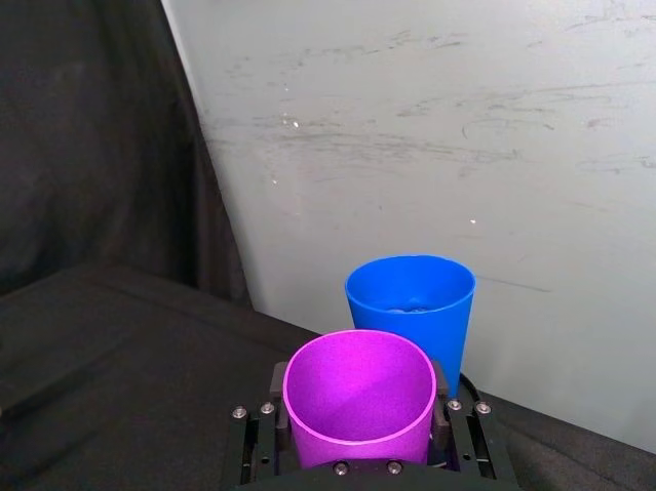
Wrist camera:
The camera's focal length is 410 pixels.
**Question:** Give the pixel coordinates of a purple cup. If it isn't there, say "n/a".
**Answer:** 359,394

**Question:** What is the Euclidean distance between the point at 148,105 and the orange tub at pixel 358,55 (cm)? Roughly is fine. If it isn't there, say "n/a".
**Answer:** n/a

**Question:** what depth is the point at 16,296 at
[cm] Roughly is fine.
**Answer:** 65 cm

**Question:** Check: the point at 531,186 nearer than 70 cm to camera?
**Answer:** Yes

